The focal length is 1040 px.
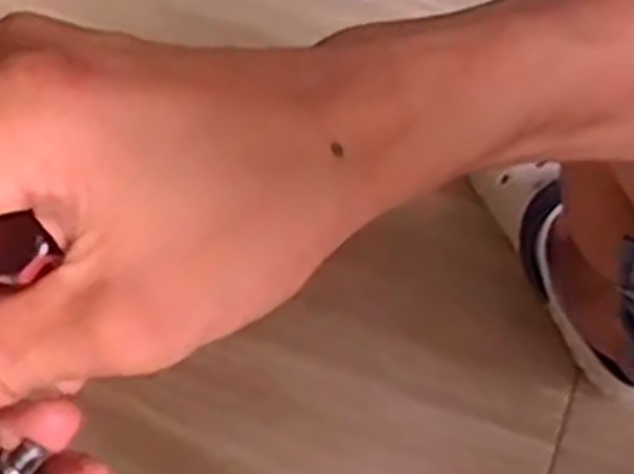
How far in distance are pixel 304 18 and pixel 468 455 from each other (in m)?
0.41

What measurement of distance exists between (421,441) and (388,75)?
1.979 ft

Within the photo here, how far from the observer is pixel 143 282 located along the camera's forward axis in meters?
0.21

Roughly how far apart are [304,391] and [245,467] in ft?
0.24

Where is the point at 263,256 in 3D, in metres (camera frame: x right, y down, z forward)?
(-0.012, 0.004, 0.229)

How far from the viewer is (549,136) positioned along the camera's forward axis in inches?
10.74

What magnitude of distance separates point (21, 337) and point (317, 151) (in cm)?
7.5

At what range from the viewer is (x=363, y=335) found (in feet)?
2.74

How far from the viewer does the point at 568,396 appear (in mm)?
816

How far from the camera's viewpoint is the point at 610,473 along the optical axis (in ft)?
2.54

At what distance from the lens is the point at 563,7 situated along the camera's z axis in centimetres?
27.0

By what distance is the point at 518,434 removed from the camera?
2.665 feet

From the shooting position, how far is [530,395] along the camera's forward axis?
0.82 metres

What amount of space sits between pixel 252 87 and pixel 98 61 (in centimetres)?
3.7

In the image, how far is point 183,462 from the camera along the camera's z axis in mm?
811

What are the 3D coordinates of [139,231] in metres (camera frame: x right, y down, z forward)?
(-0.035, -0.001, 0.210)

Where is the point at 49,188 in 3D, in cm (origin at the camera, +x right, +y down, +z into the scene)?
(-5.2, -1.0, 20.3)
